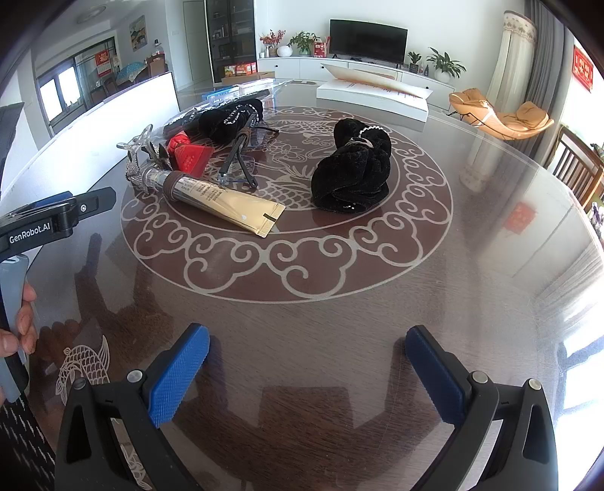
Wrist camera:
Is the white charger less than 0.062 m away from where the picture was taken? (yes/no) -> This photo doesn't show any white charger.
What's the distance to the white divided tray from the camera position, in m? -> I'd need a view that shows the white divided tray, and this one doesn't.
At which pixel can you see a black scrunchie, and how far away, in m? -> (x=353, y=166), 0.142 m
